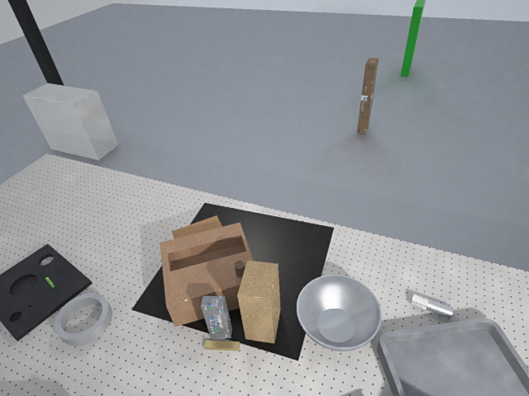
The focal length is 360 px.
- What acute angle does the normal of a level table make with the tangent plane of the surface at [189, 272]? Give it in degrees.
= 90
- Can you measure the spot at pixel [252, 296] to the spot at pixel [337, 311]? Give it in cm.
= 20.8
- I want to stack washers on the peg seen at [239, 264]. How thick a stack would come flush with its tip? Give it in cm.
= 2.6
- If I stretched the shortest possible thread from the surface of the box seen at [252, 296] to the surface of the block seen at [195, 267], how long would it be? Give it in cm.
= 0.5
